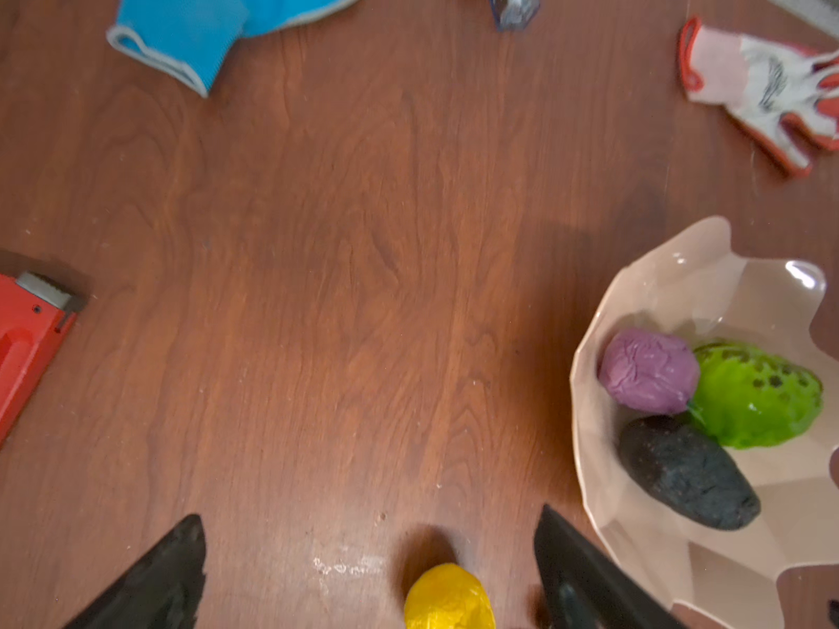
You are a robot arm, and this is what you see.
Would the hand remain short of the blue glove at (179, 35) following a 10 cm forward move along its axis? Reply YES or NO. YES
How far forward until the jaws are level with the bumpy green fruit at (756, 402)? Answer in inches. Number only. 4.8
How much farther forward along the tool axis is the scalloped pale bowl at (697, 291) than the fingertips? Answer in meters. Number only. 0.208
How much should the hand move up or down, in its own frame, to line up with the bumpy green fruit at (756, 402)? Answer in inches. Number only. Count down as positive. 2.4
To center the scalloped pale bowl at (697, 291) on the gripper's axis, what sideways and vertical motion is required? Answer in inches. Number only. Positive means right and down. [10.5, 0.9]
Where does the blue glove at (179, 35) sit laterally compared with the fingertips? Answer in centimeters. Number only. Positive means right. -12.4
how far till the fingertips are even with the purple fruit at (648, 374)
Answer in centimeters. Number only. 13.7
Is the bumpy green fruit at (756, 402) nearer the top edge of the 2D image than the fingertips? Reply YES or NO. YES
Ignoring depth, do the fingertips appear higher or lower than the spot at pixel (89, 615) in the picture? higher
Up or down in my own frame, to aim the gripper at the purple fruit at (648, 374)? down
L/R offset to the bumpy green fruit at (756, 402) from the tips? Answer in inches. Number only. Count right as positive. 10.0
